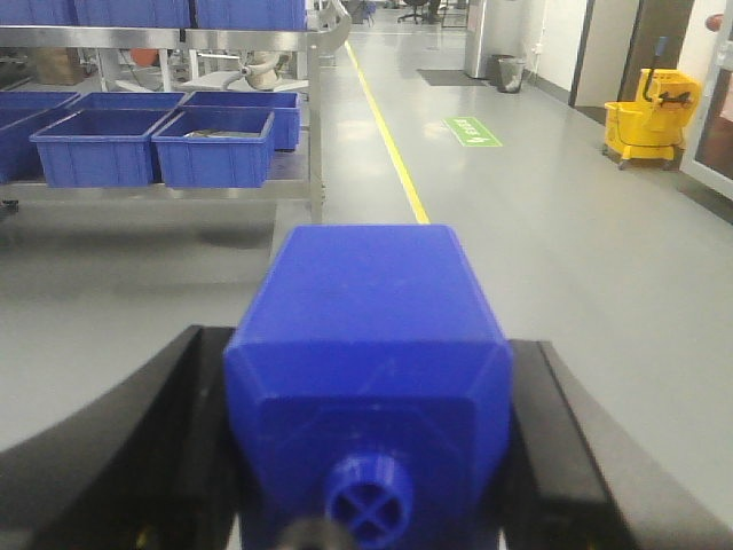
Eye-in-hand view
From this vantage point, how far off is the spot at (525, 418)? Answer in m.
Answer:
0.08 m
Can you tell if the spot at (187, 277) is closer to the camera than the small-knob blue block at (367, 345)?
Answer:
nope
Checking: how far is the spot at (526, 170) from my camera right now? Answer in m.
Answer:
3.27 m
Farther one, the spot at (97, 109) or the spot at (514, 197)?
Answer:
the spot at (514, 197)
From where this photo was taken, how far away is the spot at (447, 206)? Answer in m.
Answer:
2.76 m
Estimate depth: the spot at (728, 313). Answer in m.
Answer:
1.98 m
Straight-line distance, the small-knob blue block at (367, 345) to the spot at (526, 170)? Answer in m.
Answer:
3.37 m
